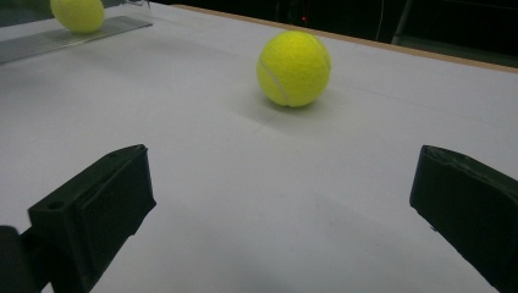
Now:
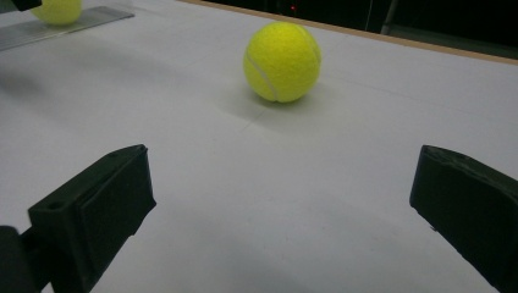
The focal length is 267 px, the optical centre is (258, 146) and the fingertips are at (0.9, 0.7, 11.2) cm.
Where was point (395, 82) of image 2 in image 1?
[403, 89]
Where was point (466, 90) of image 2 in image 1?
[471, 98]
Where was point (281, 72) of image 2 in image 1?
[293, 77]
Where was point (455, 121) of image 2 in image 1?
[460, 127]
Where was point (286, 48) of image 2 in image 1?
[298, 55]
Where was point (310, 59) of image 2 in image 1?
[321, 66]
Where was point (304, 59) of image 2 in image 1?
[315, 65]
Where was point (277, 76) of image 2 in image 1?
[289, 81]
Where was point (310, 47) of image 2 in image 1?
[321, 54]
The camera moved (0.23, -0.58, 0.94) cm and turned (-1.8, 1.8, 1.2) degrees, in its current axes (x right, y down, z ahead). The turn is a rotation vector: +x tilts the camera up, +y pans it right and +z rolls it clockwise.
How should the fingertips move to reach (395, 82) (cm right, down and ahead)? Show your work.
Same point in image 1: (403, 89)
Lens distortion: small
With the camera's turn undone = (403, 89) rotated by (1.8, -1.8, -1.2) degrees = (392, 78)
Shift in y = 78 − 82 = -4 px, too small to triangulate
Depth by eye ≈ 28.3 cm
Right of the camera = (x − centre x) × depth / focal length = (395 − 258) × 28.3 / 267 = 14.5 cm
Down from the camera = (y − centre y) × depth / focal length = (82 − 146) × 28.3 / 267 = -6.8 cm
From the fingertips = (right, down, depth) − fingertips = (14.5, -6.8, 28.3) − (0.9, 0.7, 11.2) = (13.6, -7.5, 17.1) cm
Would closing now pinch that exact spot? no
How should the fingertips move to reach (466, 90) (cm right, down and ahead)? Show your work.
Same point in image 1: (471, 98)
Lens distortion: small
With the camera's turn undone = (471, 98) rotated by (1.8, -1.8, -1.2) degrees = (458, 86)
Shift in x = 458 − 466 = -8 px, too small to triangulate
Depth by eye ≈ 27.3 cm
Right of the camera ≈ 21.5 cm
Down from the camera ≈ -5.7 cm
From the fingertips = (right, down, depth) − fingertips = (21.5, -5.7, 27.3) − (0.9, 0.7, 11.2) = (20.6, -6.4, 16.1) cm
Would closing now pinch that exact spot? no
